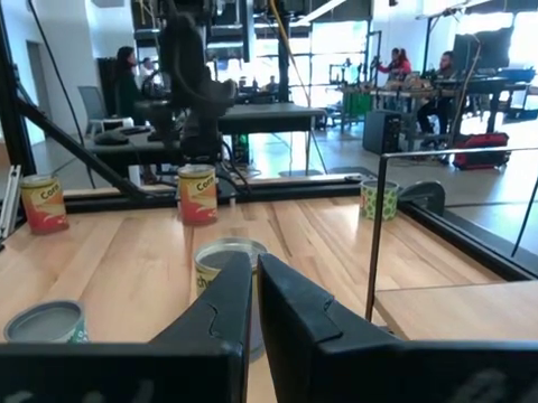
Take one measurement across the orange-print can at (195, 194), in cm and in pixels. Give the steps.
True span: about 6.5 cm
Opposite edges: (179, 195), (216, 193)
Span in the image = sqrt((216 - 179)^2 + (195 - 193)^2) = 37 px
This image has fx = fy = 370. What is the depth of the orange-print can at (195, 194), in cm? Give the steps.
Depth = focal length * true span / span in the image = 370 * 6.5 / 37 = 65.0 cm
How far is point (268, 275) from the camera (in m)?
0.089
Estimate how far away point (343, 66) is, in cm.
461.3
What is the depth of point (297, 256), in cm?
53.0
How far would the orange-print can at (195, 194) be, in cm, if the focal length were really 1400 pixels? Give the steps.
Depth = focal length * true span / span in the image = 1400 * 6.5 / 37 = 245.9 cm
